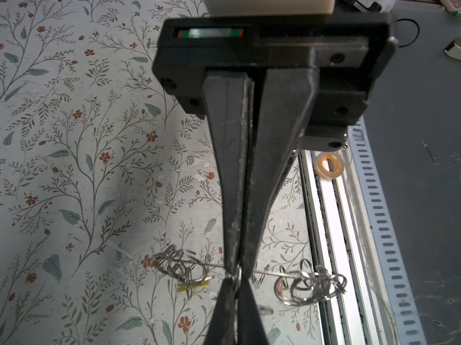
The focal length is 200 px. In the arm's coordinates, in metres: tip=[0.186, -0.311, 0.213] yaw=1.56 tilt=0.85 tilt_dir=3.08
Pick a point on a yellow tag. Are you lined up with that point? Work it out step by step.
Yellow tag: at (182, 288)
Where the gripper would land, going straight down: (222, 271)
Gap right in the image ≈ -0.053 m
Gap up in the image ≈ -0.019 m
Image right, in the arm's axes = (cos(yaw), sin(yaw)) = (cos(1.56), sin(1.56)) = (0.011, 1.000)
Image up, in the arm's axes = (-sin(yaw), cos(yaw)) = (-1.000, 0.011)
Move = gap right · image right + gap up · image up = -0.053 · (0.011, 1.000) + (-0.019) · (-1.000, 0.011) = (0.018, -0.053) m
New position = tip + move = (0.186, -0.311) + (0.018, -0.053) = (0.204, -0.364) m
Distance to move = √(0.018² + (-0.053)²) = 0.056 m
Lined up (within 0.02 m)? 0.056 ≥ 0.02, so no
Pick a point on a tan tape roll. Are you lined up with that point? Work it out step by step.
Tan tape roll: at (331, 157)
Where the gripper would land, going straight down: (222, 271)
Gap right in the image ≈ 0.185 m
Gap up in the image ≈ 0.168 m
Image right, in the arm's axes = (cos(yaw), sin(yaw)) = (cos(1.56), sin(1.56)) = (0.011, 1.000)
Image up, in the arm's axes = (-sin(yaw), cos(yaw)) = (-1.000, 0.011)
Move = gap right · image right + gap up · image up = 0.185 · (0.011, 1.000) + 0.168 · (-1.000, 0.011) = (-0.166, 0.187) m
New position = tip + move = (0.186, -0.311) + (-0.166, 0.187) = (0.020, -0.124) m
Distance to move = √((-0.166)² + 0.187²) = 0.250 m
Lined up (within 0.02 m)? 0.250 ≥ 0.02, so no
